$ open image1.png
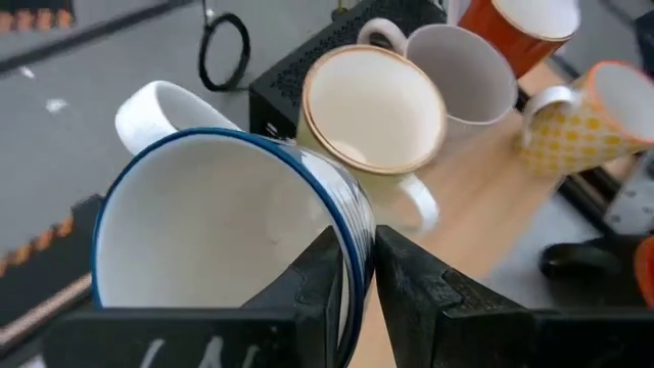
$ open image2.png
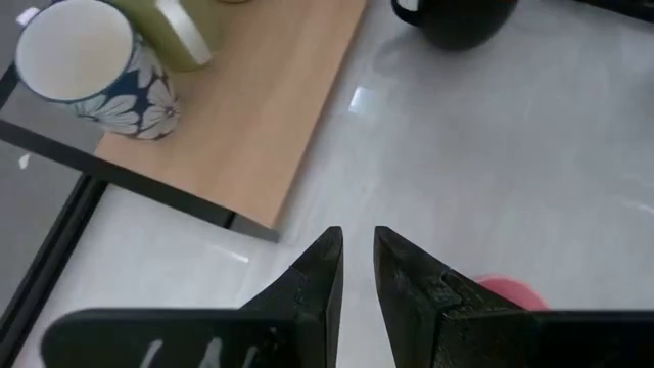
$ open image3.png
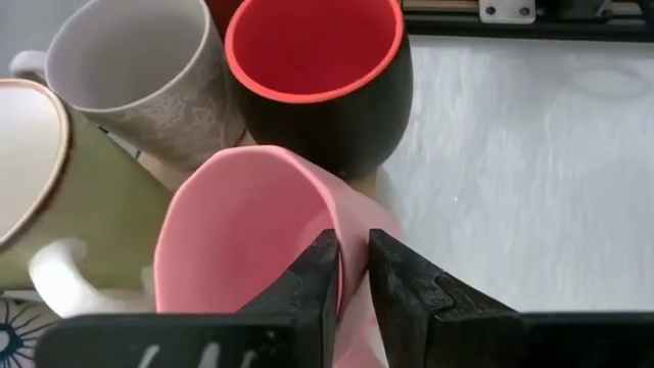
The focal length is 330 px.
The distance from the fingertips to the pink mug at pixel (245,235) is 64 millimetres.
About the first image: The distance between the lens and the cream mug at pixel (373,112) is 205 millimetres.
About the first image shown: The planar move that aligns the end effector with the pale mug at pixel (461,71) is 105 millimetres to the right and 53 millimetres up.
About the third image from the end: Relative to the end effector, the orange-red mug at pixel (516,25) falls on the right.
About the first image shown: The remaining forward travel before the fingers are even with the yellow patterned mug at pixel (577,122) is 200 millimetres.
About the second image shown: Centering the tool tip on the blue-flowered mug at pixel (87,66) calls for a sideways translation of 181 millimetres to the left.
